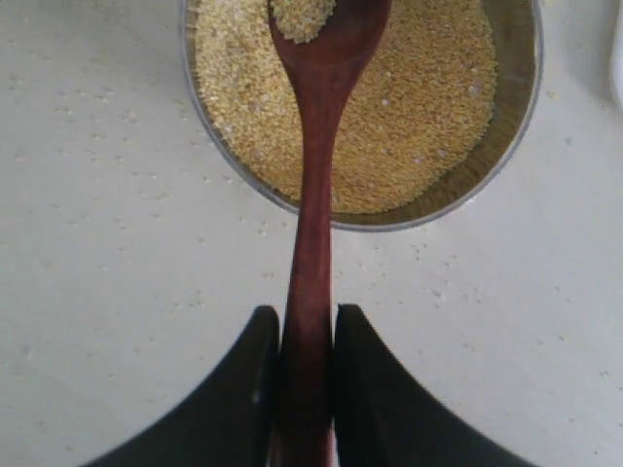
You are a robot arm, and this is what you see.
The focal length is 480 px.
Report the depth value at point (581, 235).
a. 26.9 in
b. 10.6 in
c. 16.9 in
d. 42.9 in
b.
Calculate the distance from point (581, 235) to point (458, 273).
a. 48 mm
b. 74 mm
b.
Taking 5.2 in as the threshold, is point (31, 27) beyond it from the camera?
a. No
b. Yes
b.
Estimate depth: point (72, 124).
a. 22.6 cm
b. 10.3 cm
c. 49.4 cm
a.
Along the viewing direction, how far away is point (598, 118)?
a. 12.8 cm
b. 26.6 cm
b.
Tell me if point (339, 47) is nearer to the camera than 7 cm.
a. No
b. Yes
a.
